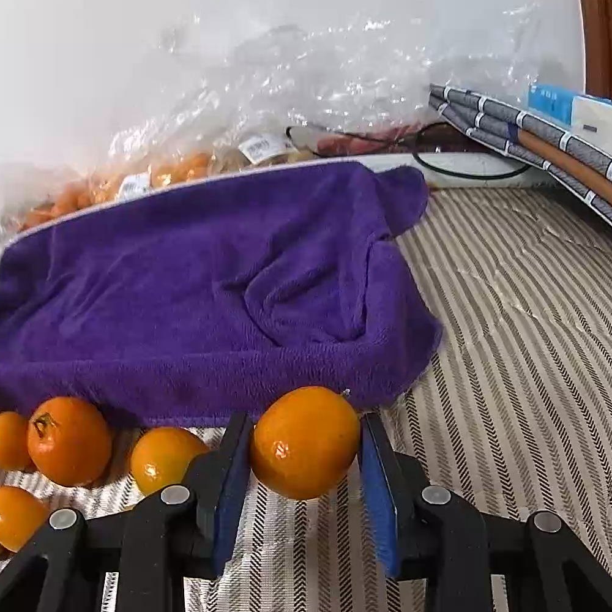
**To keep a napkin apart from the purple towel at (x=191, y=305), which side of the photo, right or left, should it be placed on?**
right

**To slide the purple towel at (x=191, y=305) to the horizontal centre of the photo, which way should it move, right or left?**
right

